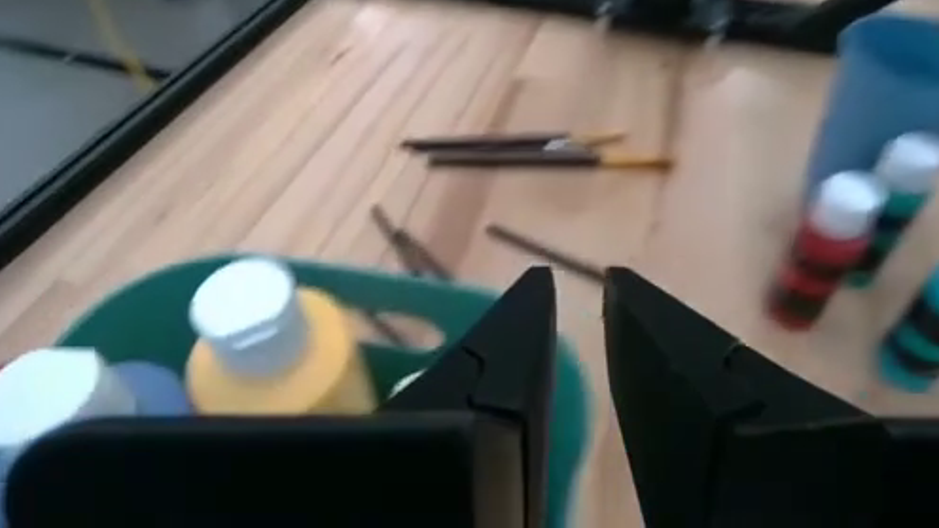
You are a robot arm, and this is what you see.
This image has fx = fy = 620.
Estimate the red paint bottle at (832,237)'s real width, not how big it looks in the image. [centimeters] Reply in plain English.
A gripper closing on the red paint bottle at (832,237) needs an opening of about 3 cm.
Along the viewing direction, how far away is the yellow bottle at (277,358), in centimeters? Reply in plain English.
From where the picture was taken, the yellow bottle at (277,358) is about 18 cm away.
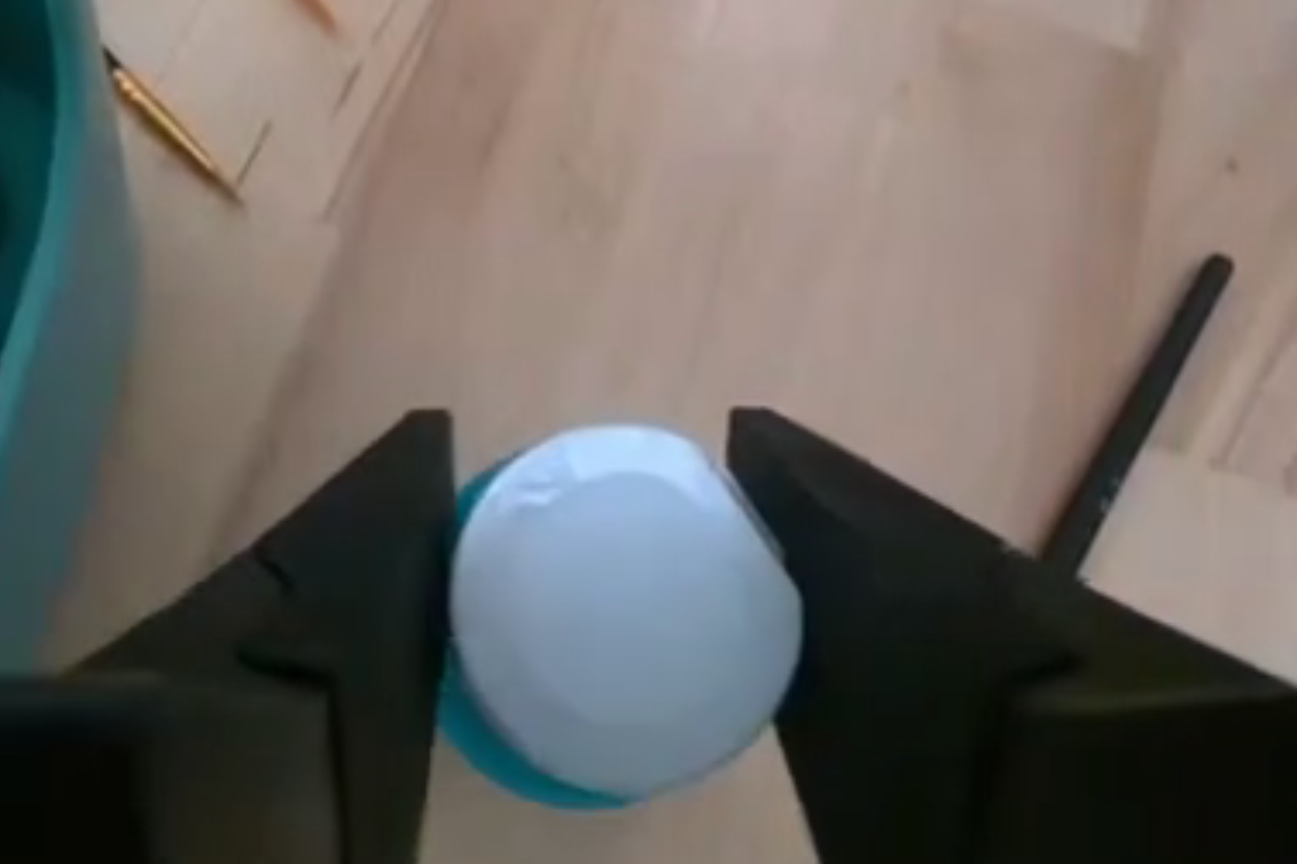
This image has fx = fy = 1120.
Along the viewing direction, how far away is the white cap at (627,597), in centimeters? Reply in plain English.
From where the picture was taken, the white cap at (627,597) is about 8 cm away.
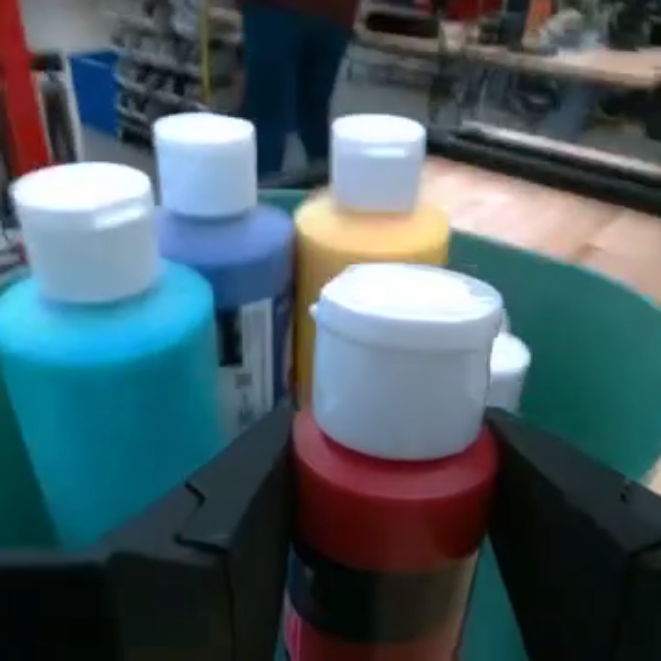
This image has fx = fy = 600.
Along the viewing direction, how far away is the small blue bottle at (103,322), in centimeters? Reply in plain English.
From where the picture was taken, the small blue bottle at (103,322) is about 13 cm away.
